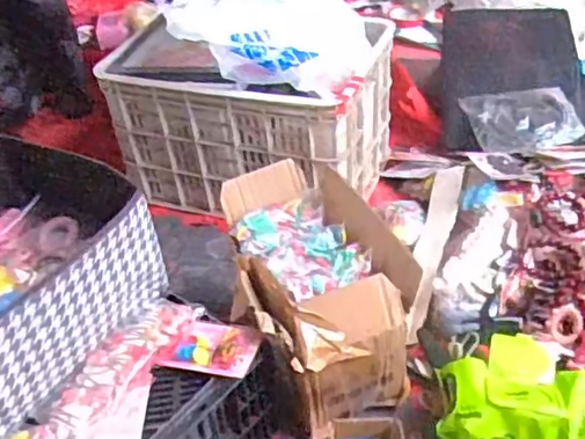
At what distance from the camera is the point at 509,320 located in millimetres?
1084

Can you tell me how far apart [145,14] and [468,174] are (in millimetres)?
876

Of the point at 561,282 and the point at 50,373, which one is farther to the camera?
the point at 561,282

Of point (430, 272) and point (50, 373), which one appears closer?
point (50, 373)

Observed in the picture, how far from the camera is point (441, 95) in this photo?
1.51 m

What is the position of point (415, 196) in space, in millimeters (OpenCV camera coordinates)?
(247, -47, 1380)

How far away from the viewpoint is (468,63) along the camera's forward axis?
147.7cm

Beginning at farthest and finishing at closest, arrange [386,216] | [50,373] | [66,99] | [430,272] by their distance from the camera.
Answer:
[66,99]
[386,216]
[430,272]
[50,373]

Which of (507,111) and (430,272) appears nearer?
(430,272)

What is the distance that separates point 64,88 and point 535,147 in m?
1.09

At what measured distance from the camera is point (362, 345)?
0.89 metres

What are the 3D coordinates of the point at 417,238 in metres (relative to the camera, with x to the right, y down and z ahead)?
(0.231, 0.034, 1.265)

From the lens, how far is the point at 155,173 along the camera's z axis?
1.40 meters

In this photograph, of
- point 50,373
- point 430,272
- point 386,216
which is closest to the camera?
point 50,373

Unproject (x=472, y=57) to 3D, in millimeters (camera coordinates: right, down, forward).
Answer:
(390, -353, 1480)

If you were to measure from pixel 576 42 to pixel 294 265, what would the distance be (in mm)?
936

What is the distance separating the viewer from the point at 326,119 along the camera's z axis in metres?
1.17

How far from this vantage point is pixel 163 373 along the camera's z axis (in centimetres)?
86.3

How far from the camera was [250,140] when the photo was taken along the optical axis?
125.9 centimetres

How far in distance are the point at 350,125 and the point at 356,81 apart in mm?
77

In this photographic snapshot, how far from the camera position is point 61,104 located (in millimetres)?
1661

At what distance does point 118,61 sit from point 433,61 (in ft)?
2.23

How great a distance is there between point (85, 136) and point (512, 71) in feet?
3.40
